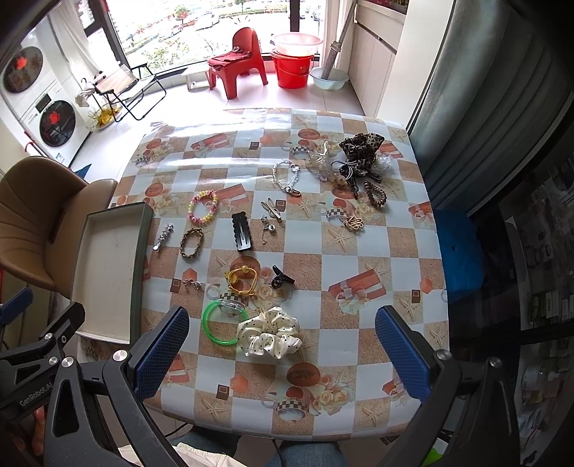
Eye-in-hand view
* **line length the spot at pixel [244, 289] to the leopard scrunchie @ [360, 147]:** 14.7in
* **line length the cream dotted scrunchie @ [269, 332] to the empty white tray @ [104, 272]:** 15.1in
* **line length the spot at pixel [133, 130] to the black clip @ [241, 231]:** 73.2in
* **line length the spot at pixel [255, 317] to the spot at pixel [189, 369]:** 6.2in
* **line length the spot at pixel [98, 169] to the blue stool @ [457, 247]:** 90.3in
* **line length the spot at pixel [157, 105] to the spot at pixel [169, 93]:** 7.9in
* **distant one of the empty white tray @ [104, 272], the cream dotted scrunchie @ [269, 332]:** the empty white tray
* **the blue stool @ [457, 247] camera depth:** 20.7in
